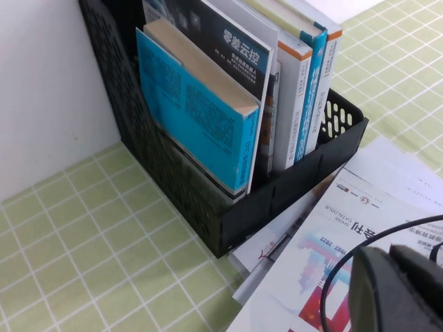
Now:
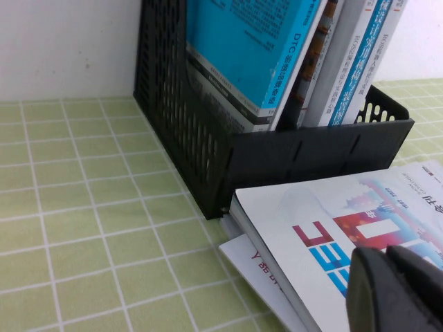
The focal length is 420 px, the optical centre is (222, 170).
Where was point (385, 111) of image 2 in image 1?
[342, 109]
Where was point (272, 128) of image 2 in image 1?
[248, 192]
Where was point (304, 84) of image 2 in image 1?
[265, 147]
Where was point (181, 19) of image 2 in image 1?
[145, 110]
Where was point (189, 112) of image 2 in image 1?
[177, 180]
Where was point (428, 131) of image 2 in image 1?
[392, 78]
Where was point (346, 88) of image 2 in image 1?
[300, 138]
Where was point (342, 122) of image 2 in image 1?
[305, 153]
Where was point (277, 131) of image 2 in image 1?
[252, 192]
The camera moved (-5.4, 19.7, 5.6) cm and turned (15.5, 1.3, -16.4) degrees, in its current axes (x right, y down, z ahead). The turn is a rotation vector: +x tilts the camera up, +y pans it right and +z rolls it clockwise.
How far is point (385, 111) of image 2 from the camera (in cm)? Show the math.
Same point in image 1: (342, 109)
Lens distortion: small
Corrected for the turn = (342, 109) rotated by (-15.5, -1.3, 16.4) degrees = (329, 257)
Parallax in y = 257 - 111 = 146 px
Pixels from centre = 257 - 170 = 87 px
Depth = (focal length * move down - pixels from centre * move ahead) / parallax = (420 * 19.7 - 87 * 5.6) / 146 = (8274 - 487.2) / 146 = 7786.8 / 146 = 53.3 cm
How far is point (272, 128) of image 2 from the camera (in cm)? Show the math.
Same point in image 1: (248, 192)
Lens distortion: small
Corrected for the turn = (248, 192) rotated by (-15.5, -1.3, 16.4) degrees = (215, 314)
Parallax in y = 314 - 128 = 186 px
Pixels from centre = 314 - 170 = 144 px
Depth = (focal length * move down - pixels from centre * move ahead) / parallax = (420 * 19.7 - 144 * 5.6) / 186 = (8274 - 806.4) / 186 = 7467.6 / 186 = 40.1 cm
